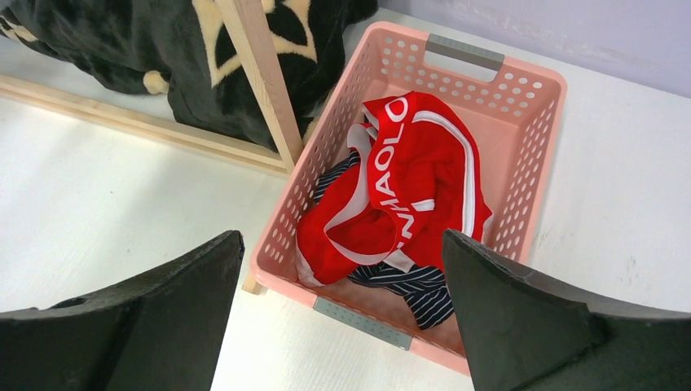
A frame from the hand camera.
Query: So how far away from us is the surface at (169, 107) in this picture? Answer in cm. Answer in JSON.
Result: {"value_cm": 43.8}
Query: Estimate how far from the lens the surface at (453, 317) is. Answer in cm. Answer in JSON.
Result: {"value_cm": 34.1}
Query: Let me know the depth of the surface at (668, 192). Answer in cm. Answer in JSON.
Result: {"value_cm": 38.5}
